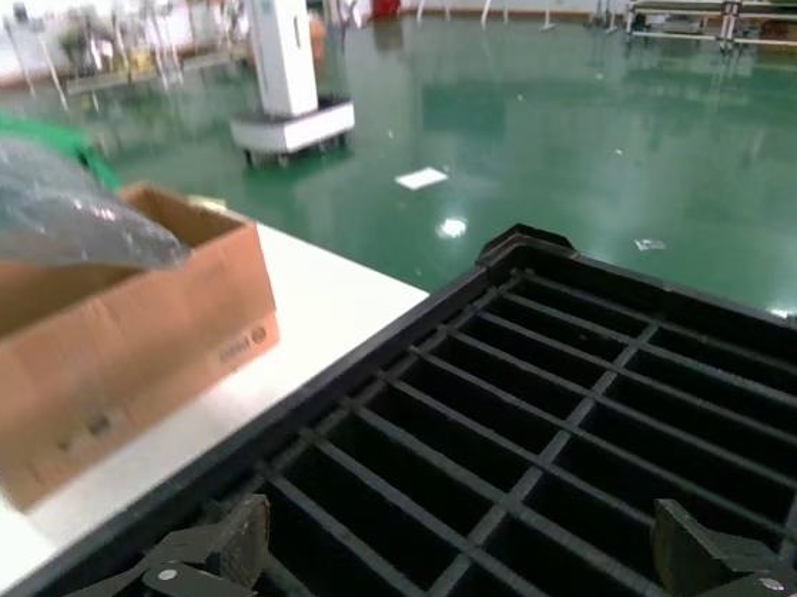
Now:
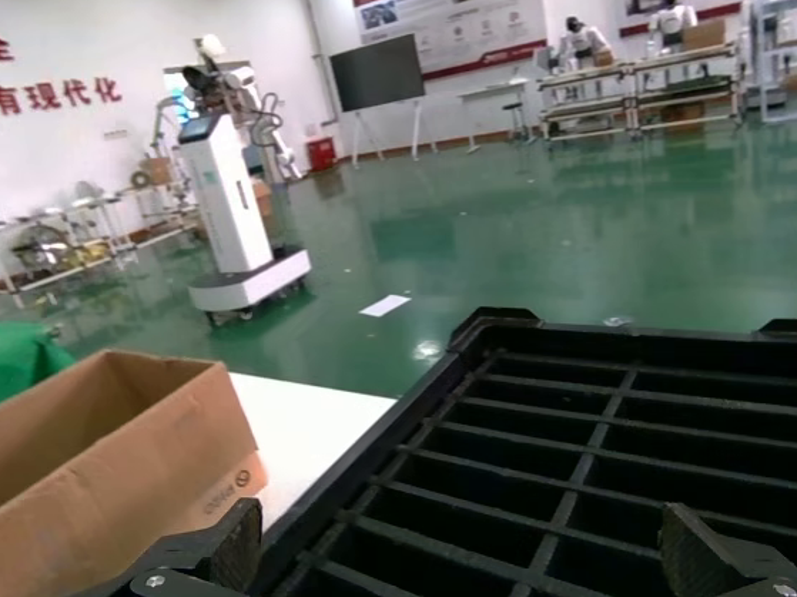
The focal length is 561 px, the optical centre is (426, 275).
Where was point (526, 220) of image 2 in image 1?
[584, 118]
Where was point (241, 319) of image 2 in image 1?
[278, 164]
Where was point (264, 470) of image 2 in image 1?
[278, 329]
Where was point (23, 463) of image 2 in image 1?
[60, 279]
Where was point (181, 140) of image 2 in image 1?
out of view
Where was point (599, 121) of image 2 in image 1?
[690, 23]
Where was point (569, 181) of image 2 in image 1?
[640, 84]
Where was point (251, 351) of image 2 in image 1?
[282, 199]
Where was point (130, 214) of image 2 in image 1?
[180, 29]
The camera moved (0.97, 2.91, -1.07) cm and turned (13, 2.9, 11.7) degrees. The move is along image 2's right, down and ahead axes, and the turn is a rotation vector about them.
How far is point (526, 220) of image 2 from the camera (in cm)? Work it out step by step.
Match in image 1: (584, 118)
Lens distortion: small
Corrected for the turn = (584, 118) rotated by (-13, -2.9, -11.7) degrees = (527, 225)
Shift in y = 225 - 220 = 5 px, too small to triangulate
Depth by eye ≈ 412.1 cm
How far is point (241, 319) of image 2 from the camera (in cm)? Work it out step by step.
Match in image 1: (278, 164)
Lens distortion: small
Corrected for the turn = (278, 164) rotated by (-13, -2.9, -11.7) degrees = (243, 326)
Shift in y = 326 - 319 = 7 px, too small to triangulate
Depth by eye ≈ 345.7 cm
